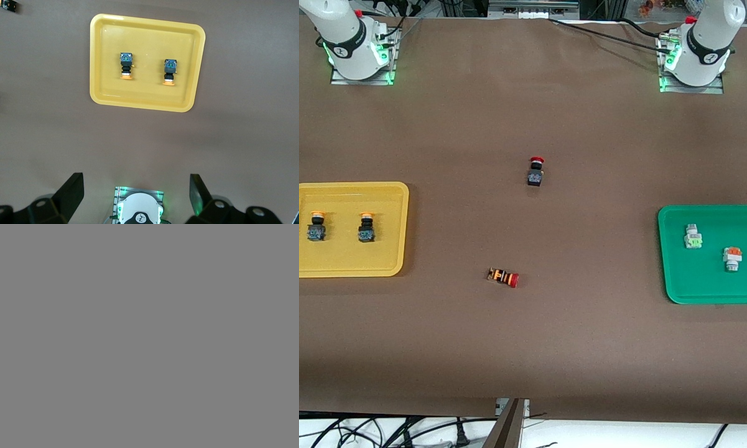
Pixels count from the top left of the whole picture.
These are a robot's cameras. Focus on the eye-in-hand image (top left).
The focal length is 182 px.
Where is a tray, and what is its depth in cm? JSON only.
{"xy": [145, 95], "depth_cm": 60.2}
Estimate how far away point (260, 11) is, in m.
0.522
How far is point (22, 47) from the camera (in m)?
0.556
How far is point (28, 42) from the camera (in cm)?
55.2
